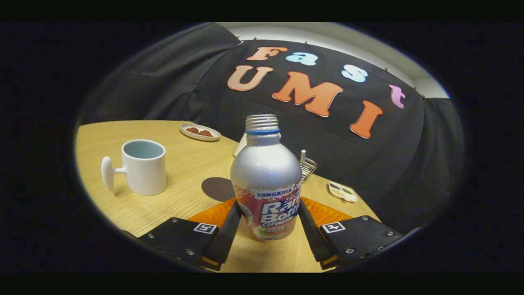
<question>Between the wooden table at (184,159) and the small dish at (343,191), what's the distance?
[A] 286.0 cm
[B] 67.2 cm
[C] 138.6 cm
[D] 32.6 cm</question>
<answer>[B]</answer>
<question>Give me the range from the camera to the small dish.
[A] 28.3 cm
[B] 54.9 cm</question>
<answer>[B]</answer>
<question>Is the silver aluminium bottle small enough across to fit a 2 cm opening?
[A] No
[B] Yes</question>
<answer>[A]</answer>
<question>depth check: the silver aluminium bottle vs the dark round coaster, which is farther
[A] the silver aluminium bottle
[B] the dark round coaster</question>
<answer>[B]</answer>
